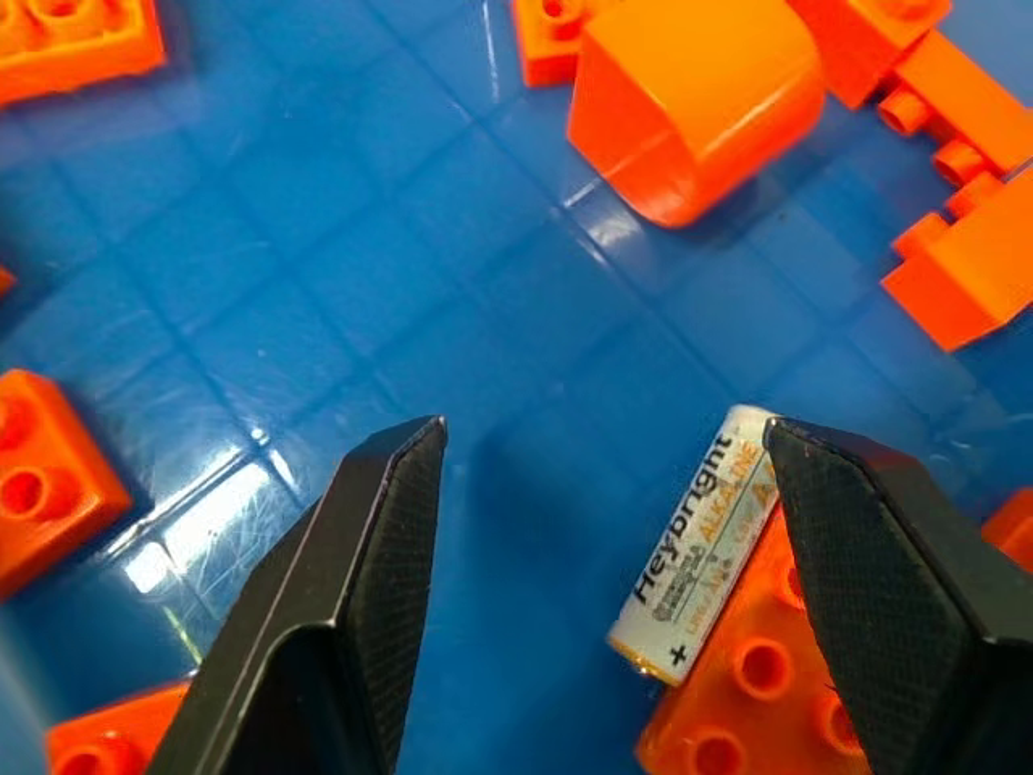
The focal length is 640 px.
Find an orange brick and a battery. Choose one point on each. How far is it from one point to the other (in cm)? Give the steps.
Orange brick: at (736, 709), depth ≈ 9.7 cm
Battery: at (693, 565), depth ≈ 10.6 cm
Difference across the image ≈ 2.0 cm
Depth difference = 10.6 - 9.7 = 0.9 cm
Total distance = sqrt(difference across the image^2 + depth difference^2) = sqrt(2.0^2 + 0.9^2) = 2.2 cm
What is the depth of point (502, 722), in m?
0.107
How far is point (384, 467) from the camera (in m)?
0.077
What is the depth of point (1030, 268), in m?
0.114
